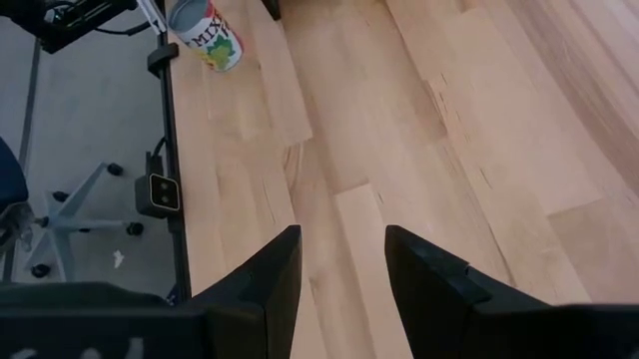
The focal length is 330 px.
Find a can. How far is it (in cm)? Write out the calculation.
Location: (198, 24)
Endpoints: (191, 48), (222, 18)
Size in the image = √((222 - 191)² + (48 - 18)²) = 43 px
Physical size ≈ 5.6 cm
Distance from the camera = focal length × physical size / size in the image = 330 × 5.6 / 43 = 43.0 cm
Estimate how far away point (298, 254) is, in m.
0.089
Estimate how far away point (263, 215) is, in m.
0.383
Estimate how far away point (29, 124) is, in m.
2.090
